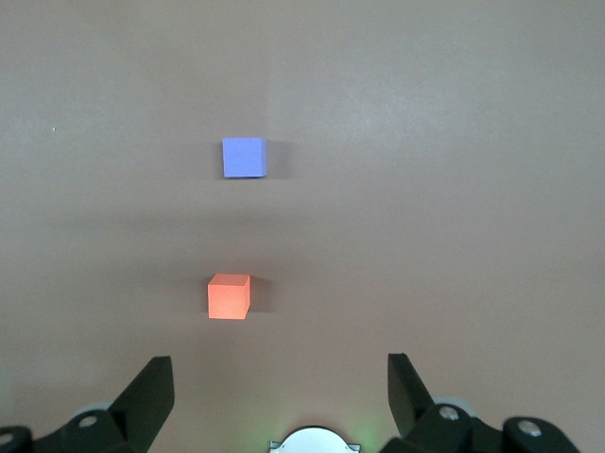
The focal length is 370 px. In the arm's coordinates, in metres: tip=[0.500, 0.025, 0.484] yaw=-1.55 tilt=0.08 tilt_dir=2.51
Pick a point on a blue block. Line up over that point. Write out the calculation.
Blue block: at (244, 155)
Going straight down, the gripper lands at: (309, 212)
Gap right in the picture ≈ -0.097 m
Gap up in the picture ≈ 0.099 m
Picture right, in the arm's axes = (cos(yaw), sin(yaw)) = (cos(-1.55), sin(-1.55)) = (0.021, -1.000)
Picture up, in the arm's axes = (-sin(yaw), cos(yaw)) = (1.000, 0.021)
Move = gap right × picture right + gap up × picture up = -0.097 × (0.021, -1.000) + 0.099 × (1.000, 0.021) = (0.097, 0.099) m
Goal = tip + move = (0.500, 0.025) + (0.097, 0.099) = (0.597, 0.124) m
Distance to move = √(0.097² + 0.099²) = 0.139 m
Lined up before the move (within 0.02 m)? 0.139 ≥ 0.02, so no
